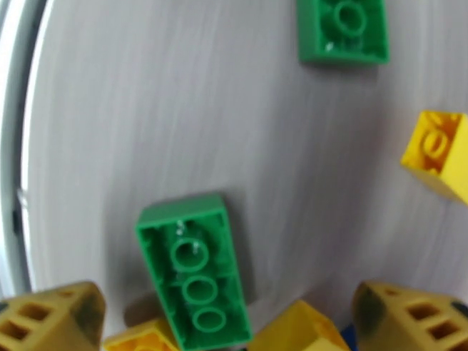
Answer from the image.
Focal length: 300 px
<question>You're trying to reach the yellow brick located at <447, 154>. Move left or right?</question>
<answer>right</answer>
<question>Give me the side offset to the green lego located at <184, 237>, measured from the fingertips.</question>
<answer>left 1.9 cm</answer>
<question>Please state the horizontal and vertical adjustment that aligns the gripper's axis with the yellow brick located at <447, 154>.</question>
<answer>right 9.5 cm and up 3.6 cm</answer>
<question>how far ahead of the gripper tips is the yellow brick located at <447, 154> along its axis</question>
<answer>~3.8 cm</answer>
